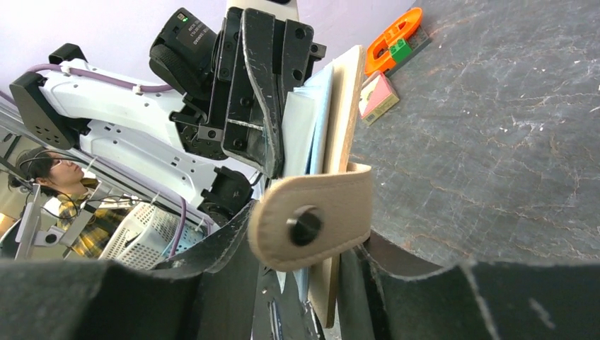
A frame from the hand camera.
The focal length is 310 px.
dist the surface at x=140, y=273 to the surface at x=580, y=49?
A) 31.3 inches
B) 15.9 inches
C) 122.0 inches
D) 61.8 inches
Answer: B) 15.9 inches
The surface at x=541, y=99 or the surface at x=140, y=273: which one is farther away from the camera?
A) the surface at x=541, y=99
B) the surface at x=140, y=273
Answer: A) the surface at x=541, y=99
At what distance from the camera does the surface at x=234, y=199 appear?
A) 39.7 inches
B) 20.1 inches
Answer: B) 20.1 inches
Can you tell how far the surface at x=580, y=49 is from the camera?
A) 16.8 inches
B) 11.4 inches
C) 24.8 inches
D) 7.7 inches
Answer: B) 11.4 inches
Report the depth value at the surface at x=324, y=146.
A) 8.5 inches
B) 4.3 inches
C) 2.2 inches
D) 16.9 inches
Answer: B) 4.3 inches
